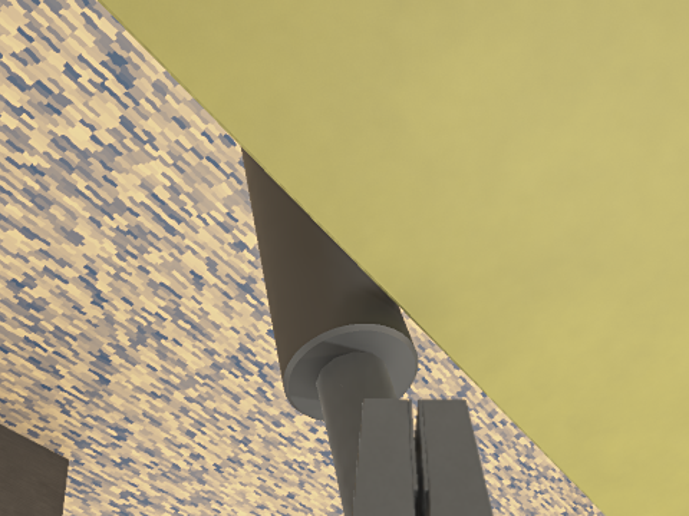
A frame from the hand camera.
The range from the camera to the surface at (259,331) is 1.643 m.
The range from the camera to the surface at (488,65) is 0.381 m.
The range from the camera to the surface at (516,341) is 0.514 m.
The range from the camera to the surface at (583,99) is 0.404 m.
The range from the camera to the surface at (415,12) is 0.356 m.
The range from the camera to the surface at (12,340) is 1.523 m.
